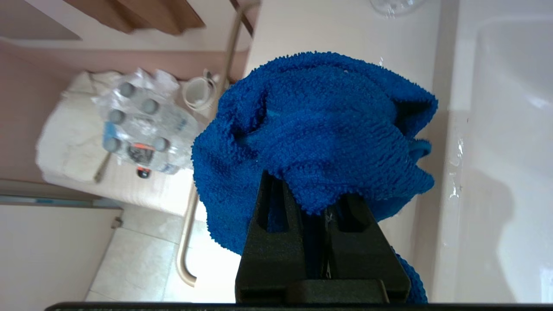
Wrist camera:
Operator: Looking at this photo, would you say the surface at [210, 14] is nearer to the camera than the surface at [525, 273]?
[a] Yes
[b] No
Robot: [b] No
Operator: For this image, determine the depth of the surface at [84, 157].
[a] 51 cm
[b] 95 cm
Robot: [b] 95 cm
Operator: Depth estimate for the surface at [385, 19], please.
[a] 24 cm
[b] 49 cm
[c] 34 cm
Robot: [c] 34 cm
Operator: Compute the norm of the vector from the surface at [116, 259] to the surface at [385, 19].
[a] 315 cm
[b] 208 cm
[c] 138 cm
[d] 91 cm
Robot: [c] 138 cm
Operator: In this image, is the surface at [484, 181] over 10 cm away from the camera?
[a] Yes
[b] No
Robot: [a] Yes
